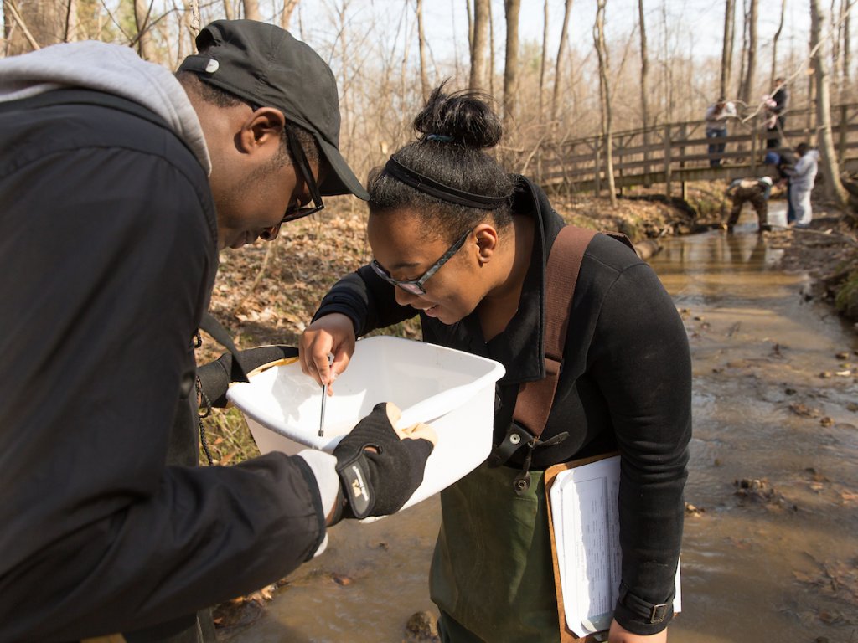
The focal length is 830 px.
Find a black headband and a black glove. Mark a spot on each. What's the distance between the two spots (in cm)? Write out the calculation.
Black headband: at (441, 187), depth ≈ 107.2 cm
Black glove: at (378, 467), depth ≈ 85.4 cm
Offset across the image ≈ 33.2 cm
Depth offset = 107.2 − 85.4 = 21.8 cm
Straight-line distance = √(offset across the image² + depth offset²) = √(33.2² + 21.8²) = 39.7 cm
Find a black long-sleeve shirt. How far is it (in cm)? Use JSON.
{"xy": [593, 383], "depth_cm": 111.0}
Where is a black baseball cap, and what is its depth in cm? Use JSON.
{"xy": [278, 84], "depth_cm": 94.6}
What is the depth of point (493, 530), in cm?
120.2
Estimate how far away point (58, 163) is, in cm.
67.3
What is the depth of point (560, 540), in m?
1.134
